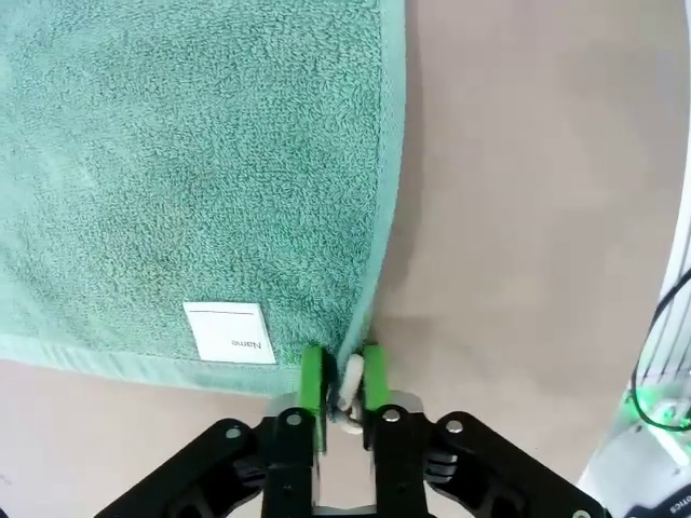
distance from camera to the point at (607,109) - 11.5 centimetres
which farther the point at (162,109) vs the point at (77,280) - the point at (77,280)
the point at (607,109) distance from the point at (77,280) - 23.1 centimetres
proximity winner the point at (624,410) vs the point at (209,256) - the point at (209,256)
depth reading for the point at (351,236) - 13.8 centimetres
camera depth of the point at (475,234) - 13.6 centimetres
